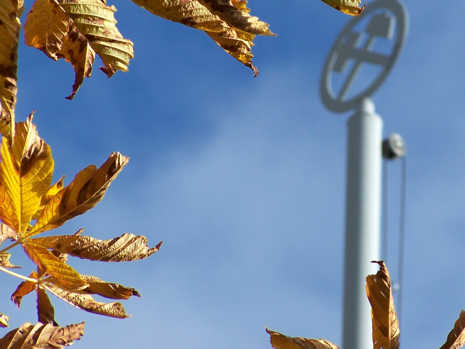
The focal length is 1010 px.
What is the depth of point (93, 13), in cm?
75.4
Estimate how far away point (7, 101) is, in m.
0.710
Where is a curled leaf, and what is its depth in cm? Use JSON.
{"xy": [100, 246], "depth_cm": 77.0}
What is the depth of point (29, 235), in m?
0.774
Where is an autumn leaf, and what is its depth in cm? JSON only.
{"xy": [80, 17], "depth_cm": 75.3}
